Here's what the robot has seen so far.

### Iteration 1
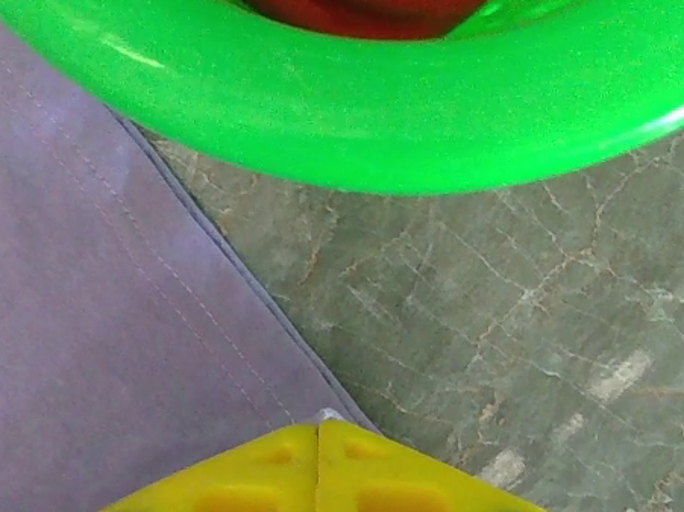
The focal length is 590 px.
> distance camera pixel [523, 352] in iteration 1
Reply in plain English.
About 16.7 cm from the camera.
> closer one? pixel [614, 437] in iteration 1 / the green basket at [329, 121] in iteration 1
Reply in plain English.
The green basket at [329, 121] in iteration 1, it seems.

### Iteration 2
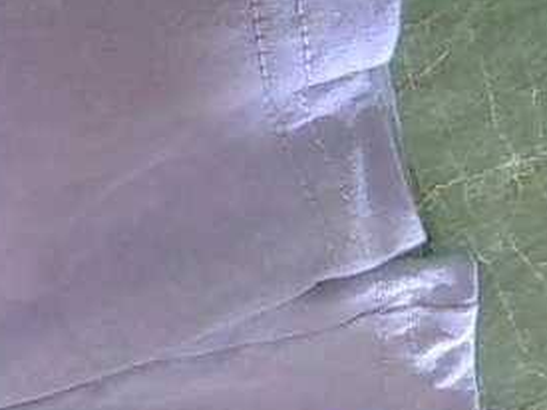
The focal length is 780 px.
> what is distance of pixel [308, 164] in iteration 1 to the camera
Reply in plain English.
The camera is 6.9 cm from pixel [308, 164] in iteration 1.
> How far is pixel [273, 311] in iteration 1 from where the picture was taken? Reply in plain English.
Its depth is about 16.7 cm.
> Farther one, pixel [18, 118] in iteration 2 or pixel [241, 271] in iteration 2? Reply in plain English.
It's pixel [241, 271] in iteration 2.
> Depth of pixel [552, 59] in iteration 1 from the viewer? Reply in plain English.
Depth: 6.8 cm.
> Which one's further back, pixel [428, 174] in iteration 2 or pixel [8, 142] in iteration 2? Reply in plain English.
My answer is pixel [428, 174] in iteration 2.
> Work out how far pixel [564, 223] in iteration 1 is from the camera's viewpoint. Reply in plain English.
Pixel [564, 223] in iteration 1 sits about 16.3 cm away.
